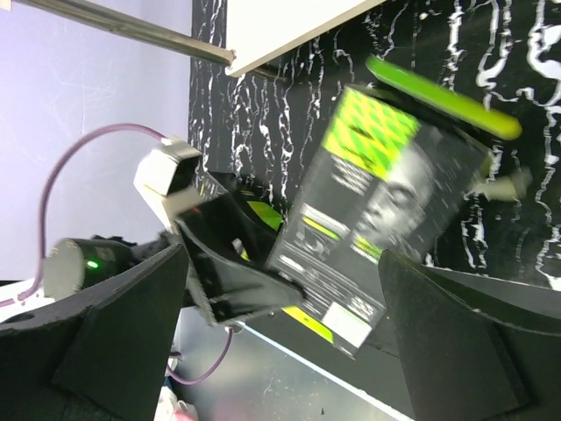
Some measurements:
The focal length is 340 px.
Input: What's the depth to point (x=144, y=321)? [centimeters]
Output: 10.7 cm
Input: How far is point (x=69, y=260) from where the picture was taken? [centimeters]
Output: 28.6 cm
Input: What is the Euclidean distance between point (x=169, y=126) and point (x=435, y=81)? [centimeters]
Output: 67.3 cm
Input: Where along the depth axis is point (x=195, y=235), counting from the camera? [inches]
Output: 10.9 in
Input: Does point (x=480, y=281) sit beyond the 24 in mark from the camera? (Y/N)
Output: N
